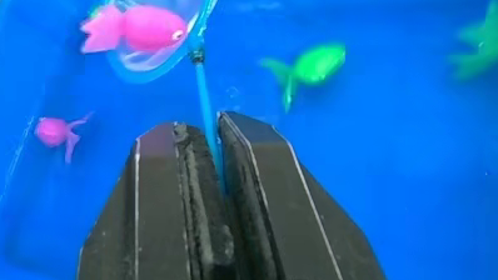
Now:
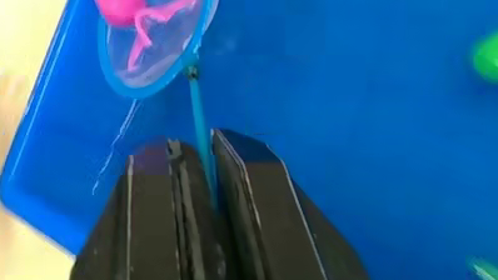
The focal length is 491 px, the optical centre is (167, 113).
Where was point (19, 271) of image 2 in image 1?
out of view
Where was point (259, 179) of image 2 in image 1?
on the gripper
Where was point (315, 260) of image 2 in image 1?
on the gripper
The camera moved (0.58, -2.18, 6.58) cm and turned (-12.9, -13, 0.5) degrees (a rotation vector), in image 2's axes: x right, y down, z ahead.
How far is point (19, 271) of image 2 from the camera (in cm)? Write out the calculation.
Match in image 1: out of view, so can't triangulate
Estimated depth ≈ 30.3 cm
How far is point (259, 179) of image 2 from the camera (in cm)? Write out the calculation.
Match in image 1: it moves with the camera, so can't triangulate
Estimated depth ≈ 7.1 cm
